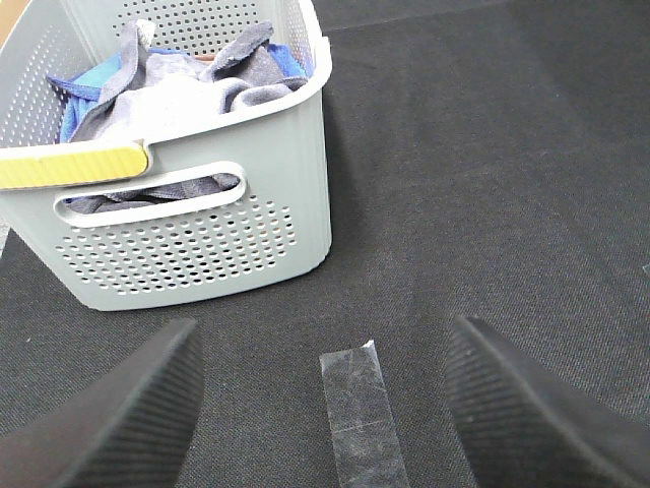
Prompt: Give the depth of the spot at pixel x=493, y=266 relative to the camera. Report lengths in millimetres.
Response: ~427 millimetres

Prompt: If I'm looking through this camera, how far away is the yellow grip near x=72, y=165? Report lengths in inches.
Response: ~11.2 inches

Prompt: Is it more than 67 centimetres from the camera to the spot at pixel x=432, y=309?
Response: no

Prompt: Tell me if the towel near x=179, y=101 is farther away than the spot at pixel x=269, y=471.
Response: yes

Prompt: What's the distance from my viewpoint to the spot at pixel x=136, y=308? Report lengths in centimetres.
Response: ~41.9 centimetres

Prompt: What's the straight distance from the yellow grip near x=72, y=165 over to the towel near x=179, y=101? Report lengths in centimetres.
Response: ~16.0 centimetres

